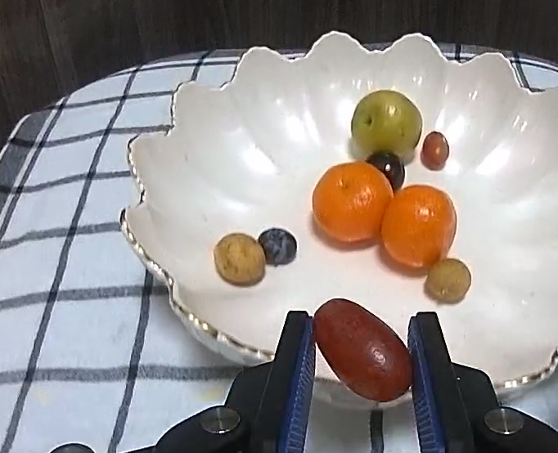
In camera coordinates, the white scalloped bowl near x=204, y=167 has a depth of 12.3 inches.
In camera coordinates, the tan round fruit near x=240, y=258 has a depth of 10.3 inches.
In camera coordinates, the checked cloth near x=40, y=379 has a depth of 9.5 inches.
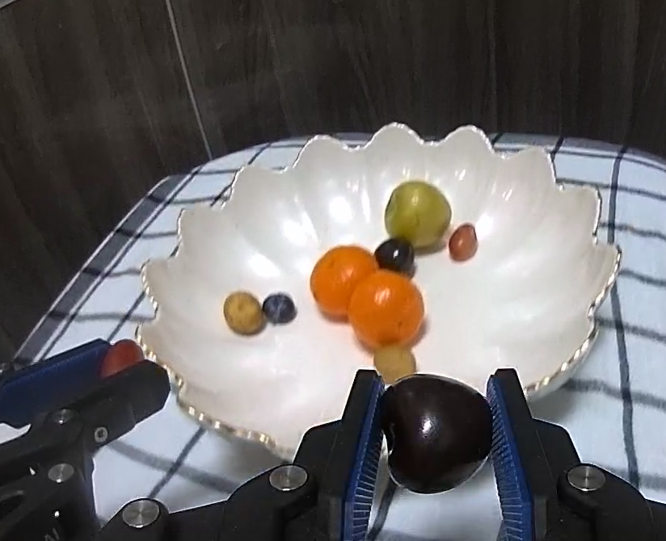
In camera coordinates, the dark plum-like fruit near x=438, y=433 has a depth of 4.0 inches.
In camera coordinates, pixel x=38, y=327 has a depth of 15.1 inches.
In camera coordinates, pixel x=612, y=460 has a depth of 8.1 inches.
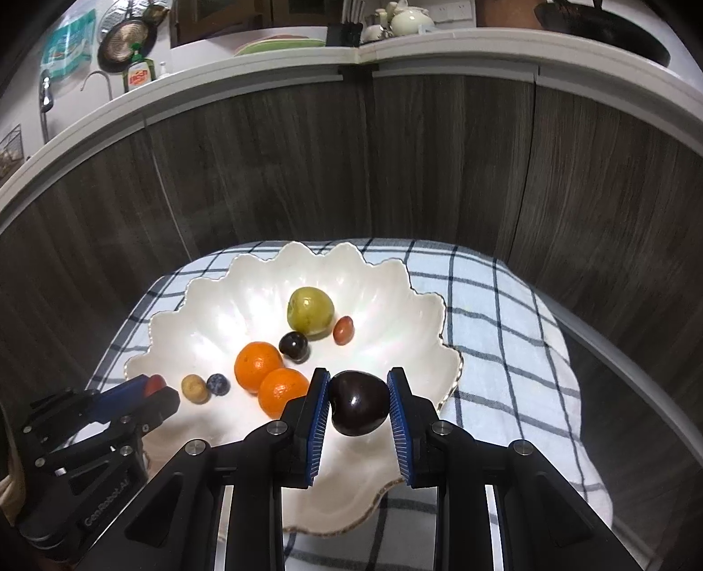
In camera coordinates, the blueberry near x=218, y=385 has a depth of 8.8 inches.
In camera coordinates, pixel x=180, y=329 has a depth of 9.9 inches.
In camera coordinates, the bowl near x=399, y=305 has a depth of 9.9 inches.
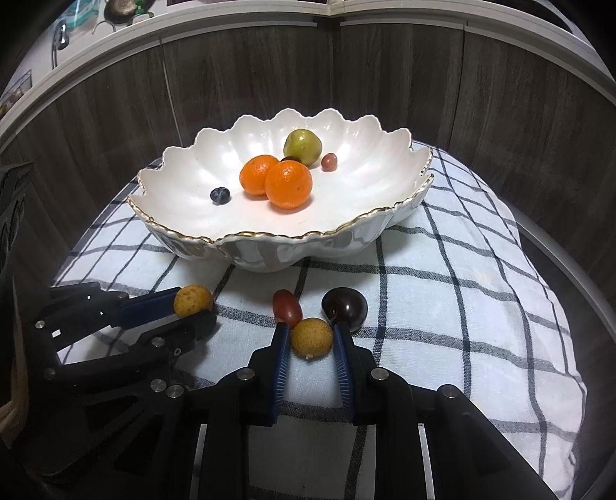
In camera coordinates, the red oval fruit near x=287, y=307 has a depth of 5.6 inches.
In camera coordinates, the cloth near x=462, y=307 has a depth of 5.7 inches.
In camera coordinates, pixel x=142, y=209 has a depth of 5.7 inches.
